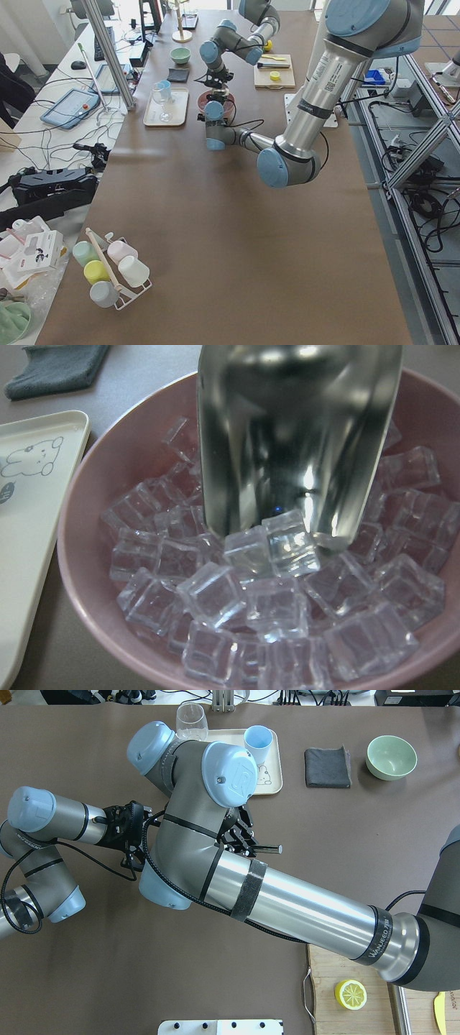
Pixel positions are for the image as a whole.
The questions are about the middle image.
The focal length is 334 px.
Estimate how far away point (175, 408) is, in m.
0.222
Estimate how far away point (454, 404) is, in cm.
16.4
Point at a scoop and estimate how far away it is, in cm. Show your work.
Pixel: (294, 437)
Opposite edges: (199, 444), (383, 444)
Span in pixels = 383 - 199 = 184 px
Real span: about 9.0 cm
Distance = focal length * real span / span in pixels = 334 * 9.0 / 184 = 16.3 cm
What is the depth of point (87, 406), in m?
0.409
